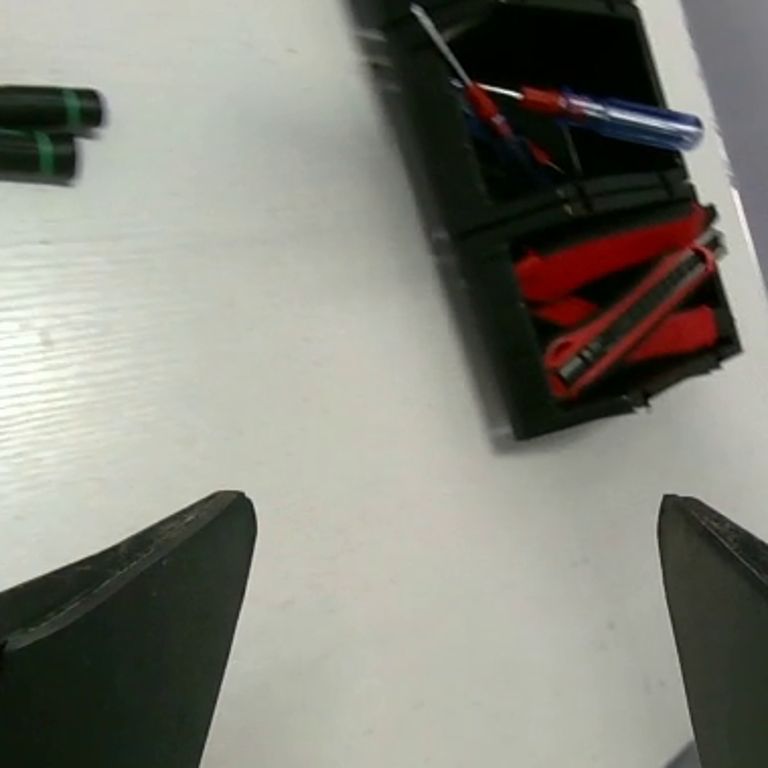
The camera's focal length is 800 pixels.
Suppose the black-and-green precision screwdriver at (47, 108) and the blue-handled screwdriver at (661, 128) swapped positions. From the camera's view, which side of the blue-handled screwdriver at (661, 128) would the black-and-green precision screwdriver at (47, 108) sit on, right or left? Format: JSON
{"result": "right"}
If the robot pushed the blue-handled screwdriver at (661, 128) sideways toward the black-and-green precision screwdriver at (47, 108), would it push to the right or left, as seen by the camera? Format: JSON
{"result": "left"}
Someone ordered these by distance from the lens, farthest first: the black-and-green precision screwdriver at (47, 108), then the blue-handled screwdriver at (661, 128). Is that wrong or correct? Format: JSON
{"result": "wrong"}
